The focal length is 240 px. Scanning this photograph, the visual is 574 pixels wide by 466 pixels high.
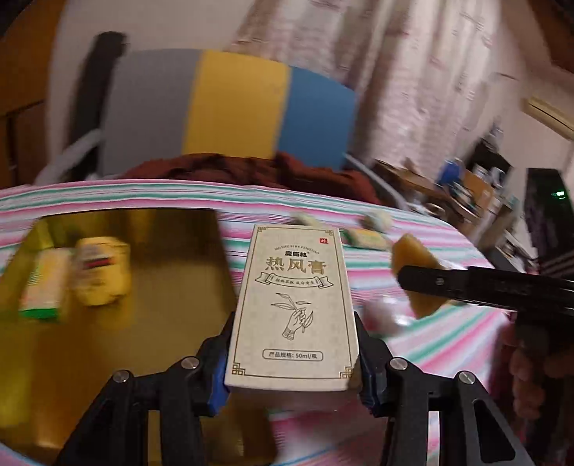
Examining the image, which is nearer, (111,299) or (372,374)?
(372,374)

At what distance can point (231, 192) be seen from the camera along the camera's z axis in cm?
45.8

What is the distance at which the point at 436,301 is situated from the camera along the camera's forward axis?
6.02 inches

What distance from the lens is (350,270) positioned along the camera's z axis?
0.355 m

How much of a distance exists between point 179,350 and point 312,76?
1115mm

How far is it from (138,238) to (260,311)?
0.251 m

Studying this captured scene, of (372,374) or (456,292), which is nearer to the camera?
(372,374)

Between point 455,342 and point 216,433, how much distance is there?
0.348 m

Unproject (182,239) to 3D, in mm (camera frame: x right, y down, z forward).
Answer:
(-135, 7, 292)

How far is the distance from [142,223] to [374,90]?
3.981 ft

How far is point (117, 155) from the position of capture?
2.482ft

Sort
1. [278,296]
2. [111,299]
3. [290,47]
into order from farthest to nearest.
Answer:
[290,47], [111,299], [278,296]

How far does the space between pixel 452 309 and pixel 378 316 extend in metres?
0.215

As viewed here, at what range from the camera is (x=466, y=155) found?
6.045 ft

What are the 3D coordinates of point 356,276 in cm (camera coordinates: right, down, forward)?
(10.5, 6.5, 34.8)

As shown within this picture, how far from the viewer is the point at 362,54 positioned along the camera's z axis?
0.950m

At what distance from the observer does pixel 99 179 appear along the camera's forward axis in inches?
29.57

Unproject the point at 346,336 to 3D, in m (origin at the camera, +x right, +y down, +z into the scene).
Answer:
(0.024, 0.041, 0.087)

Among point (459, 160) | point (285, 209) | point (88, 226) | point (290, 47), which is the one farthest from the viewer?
point (459, 160)

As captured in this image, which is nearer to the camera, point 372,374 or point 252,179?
point 372,374

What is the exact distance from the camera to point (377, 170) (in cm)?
117.0

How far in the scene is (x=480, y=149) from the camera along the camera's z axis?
177.4 cm

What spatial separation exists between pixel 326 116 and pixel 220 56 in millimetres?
545
